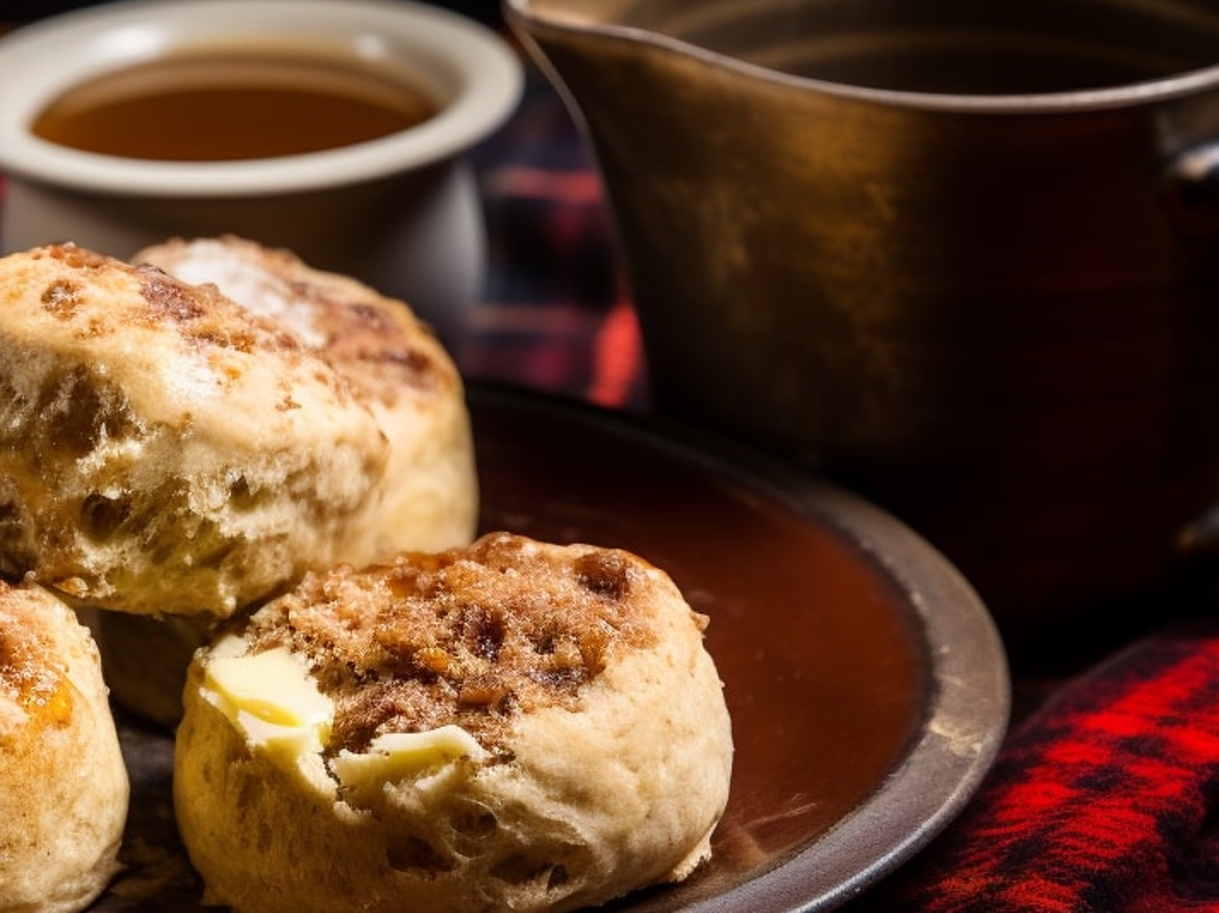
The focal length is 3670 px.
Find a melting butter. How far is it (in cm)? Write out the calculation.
Pixel: (308, 725)
Edges: (202, 676), (484, 758)
Size in pixels = √((484 − 202)² + (758 − 676)²) = 294 px
Actual size ≈ 3.5 cm
Distance = focal length × actual size ÷ size in pixels = 3670 × 3.5 ÷ 294 = 43.7 cm
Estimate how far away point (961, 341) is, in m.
0.524
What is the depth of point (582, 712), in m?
0.437
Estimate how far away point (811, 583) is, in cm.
51.3
